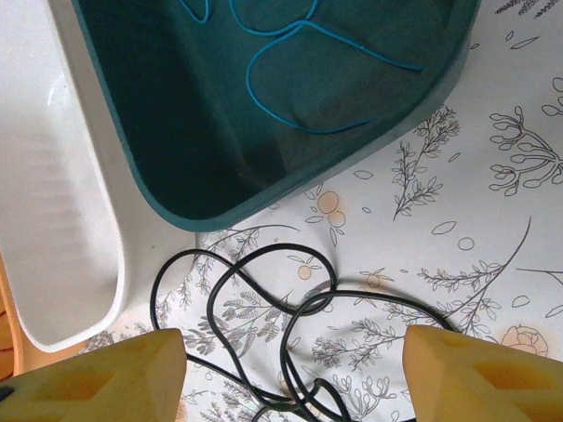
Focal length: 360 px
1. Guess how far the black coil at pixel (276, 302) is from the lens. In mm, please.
About 216 millimeters.
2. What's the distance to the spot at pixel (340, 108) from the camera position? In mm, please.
About 180 millimeters.
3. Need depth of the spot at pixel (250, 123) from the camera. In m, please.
About 0.210 meters.
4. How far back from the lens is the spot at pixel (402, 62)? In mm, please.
About 159 millimeters.
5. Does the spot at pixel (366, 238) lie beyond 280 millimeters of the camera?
No.
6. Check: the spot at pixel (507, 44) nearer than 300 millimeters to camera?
Yes.
